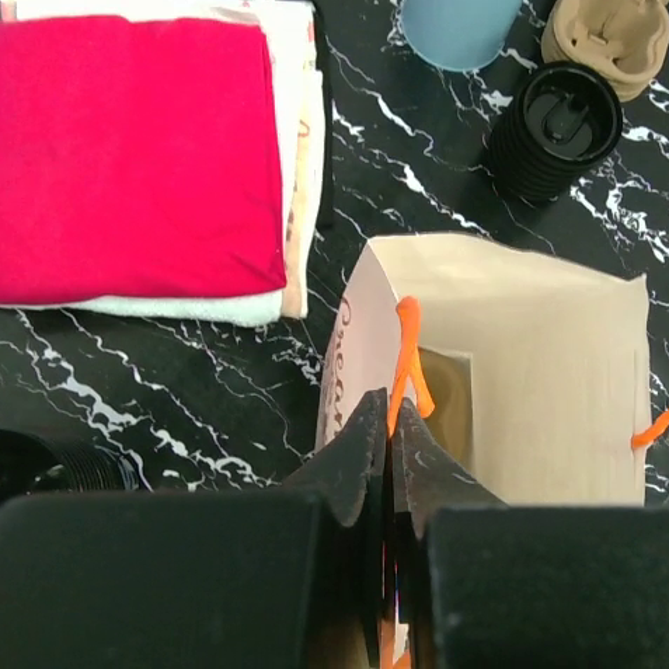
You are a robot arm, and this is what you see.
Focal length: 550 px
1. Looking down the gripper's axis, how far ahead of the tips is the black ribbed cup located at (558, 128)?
~34.0cm
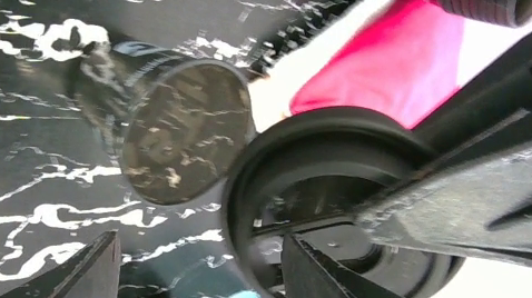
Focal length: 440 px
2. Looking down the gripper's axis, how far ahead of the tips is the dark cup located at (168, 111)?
~8.2cm
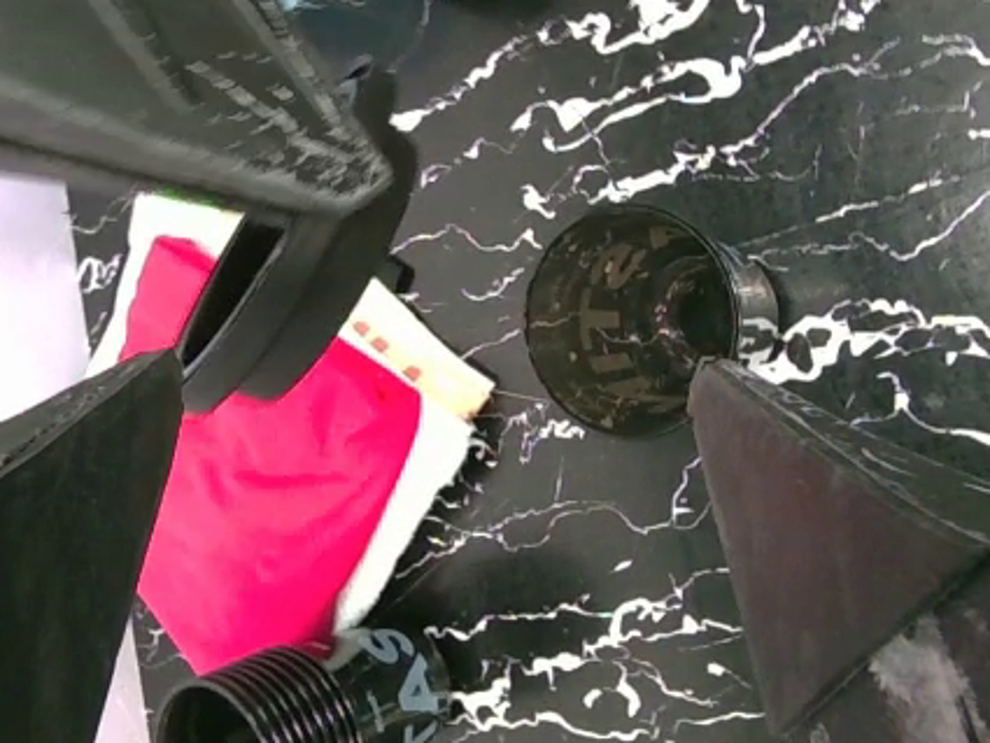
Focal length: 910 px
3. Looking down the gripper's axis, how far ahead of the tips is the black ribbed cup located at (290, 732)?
~1.5cm
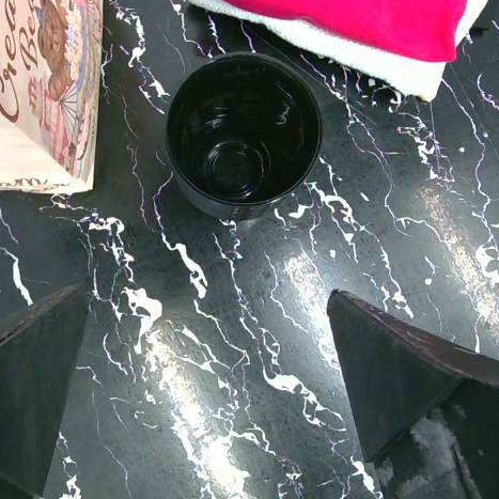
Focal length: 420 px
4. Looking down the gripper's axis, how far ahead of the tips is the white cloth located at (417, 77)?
~26.1cm
